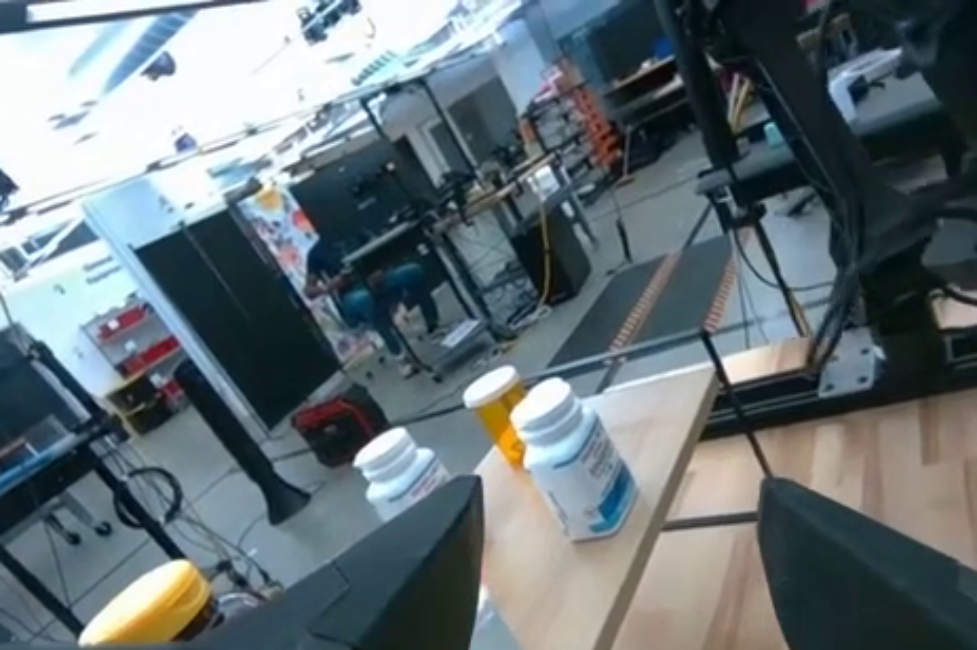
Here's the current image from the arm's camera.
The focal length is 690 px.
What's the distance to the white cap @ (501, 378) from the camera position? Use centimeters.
51.4 cm
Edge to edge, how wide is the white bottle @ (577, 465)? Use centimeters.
4.7 cm
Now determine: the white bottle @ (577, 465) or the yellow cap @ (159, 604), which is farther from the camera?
the white bottle
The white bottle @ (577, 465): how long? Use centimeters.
9.2 cm
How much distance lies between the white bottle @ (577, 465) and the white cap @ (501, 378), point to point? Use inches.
6.3 in
